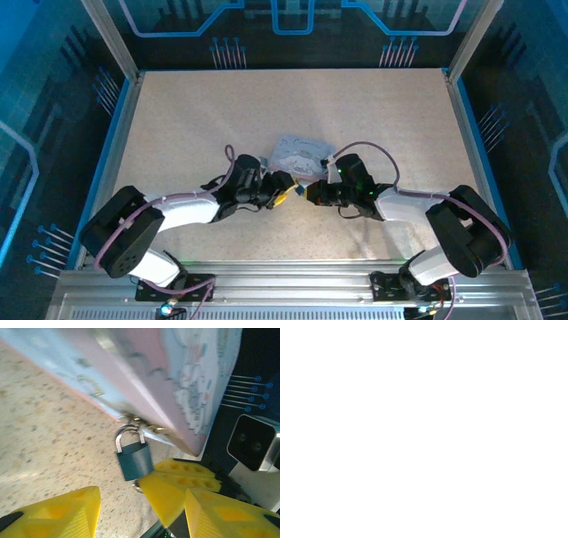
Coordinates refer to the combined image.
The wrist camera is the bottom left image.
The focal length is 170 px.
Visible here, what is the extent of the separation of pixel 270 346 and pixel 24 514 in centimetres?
78.9

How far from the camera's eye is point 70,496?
7.7 centimetres

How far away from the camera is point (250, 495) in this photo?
15.4cm

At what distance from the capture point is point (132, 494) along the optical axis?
23.9 centimetres

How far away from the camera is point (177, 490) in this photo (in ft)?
0.404

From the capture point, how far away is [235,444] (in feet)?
0.542

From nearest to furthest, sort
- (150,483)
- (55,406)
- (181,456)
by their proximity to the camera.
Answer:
(55,406) → (150,483) → (181,456)

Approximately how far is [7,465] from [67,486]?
5.1 centimetres

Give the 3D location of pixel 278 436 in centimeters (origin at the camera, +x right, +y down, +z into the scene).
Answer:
(10.6, 0.3, 12.9)

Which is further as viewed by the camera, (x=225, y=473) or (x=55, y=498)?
(x=225, y=473)

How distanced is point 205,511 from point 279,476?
11.3 cm

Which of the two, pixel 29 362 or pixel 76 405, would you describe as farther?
pixel 76 405

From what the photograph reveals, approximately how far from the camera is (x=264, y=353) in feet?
1.934

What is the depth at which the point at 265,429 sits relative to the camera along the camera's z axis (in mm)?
137

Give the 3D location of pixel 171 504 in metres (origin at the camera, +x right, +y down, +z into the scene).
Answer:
(0.023, 0.052, 0.124)

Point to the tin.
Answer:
(175, 371)

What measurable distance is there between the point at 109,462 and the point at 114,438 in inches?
1.01

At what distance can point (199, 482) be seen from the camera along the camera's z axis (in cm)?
13.6
